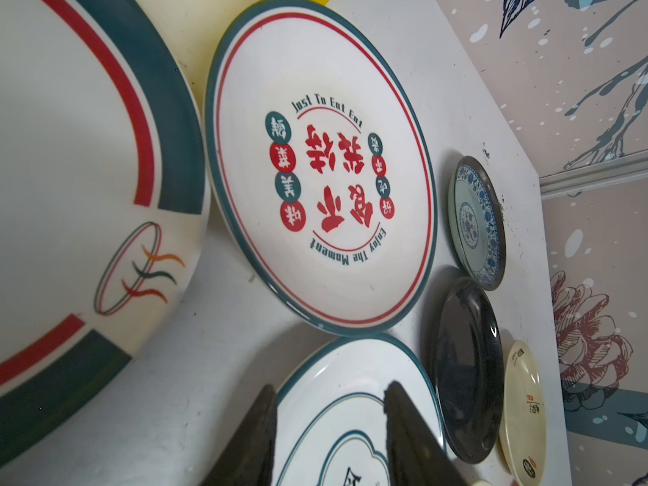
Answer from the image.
### Which is further into the scene, pixel (373, 56) or pixel (248, 471)?
[a] pixel (373, 56)
[b] pixel (248, 471)
[a] pixel (373, 56)

### Depth estimate for pixel (326, 24), please.
[a] 771 mm
[b] 189 mm
[c] 1559 mm
[d] 382 mm
[b] 189 mm

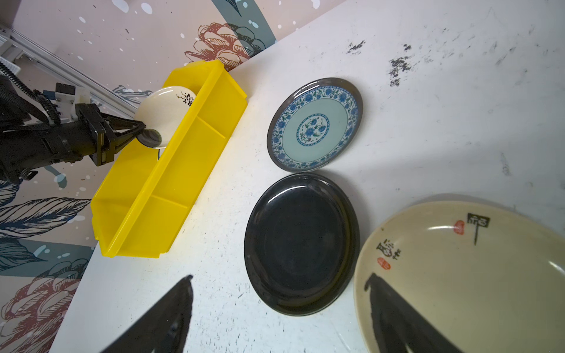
### Which is further into the scene, the black plate seen at (301, 244) or the cream lettered plate seen at (458, 275)?
[a] the cream lettered plate
[b] the black plate
[b] the black plate

### Depth estimate for pixel (439, 69), please.
[a] 236 mm
[b] 152 mm
[c] 368 mm
[d] 573 mm
[a] 236 mm

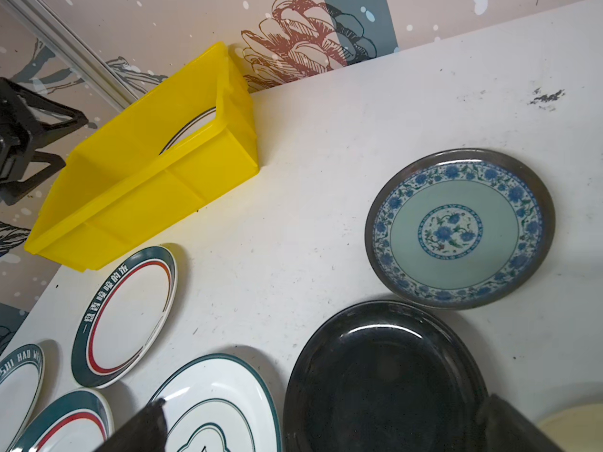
### Which is further into the scene, pixel (210, 450) or pixel (63, 442)?
[a] pixel (210, 450)
[b] pixel (63, 442)
[b] pixel (63, 442)

### Depth estimate for the black plate seen at (387, 407), please.
[a] 228 mm
[b] 416 mm
[a] 228 mm

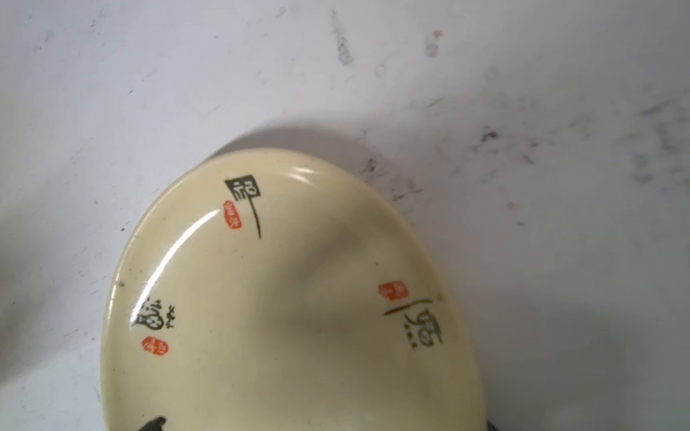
### Depth estimate for the cream plate seen at (296, 313), please.
[a] 248 mm
[b] 114 mm
[b] 114 mm

